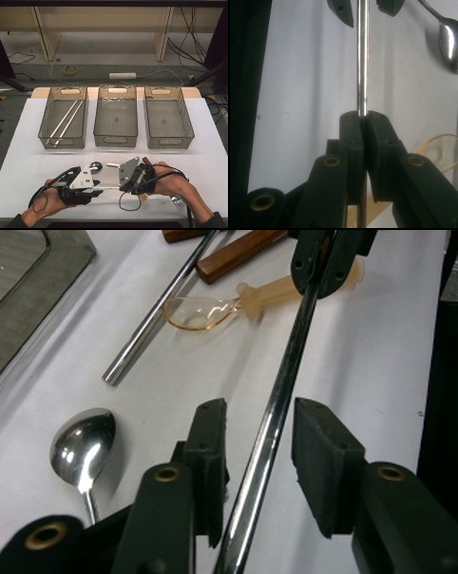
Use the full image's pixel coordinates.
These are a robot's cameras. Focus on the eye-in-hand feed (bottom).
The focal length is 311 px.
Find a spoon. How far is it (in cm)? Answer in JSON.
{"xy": [82, 445], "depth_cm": 16.5}
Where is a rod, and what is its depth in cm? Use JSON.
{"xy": [275, 417], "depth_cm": 9.3}
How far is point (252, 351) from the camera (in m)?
0.19
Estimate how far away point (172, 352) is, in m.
0.20
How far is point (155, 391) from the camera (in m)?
0.18
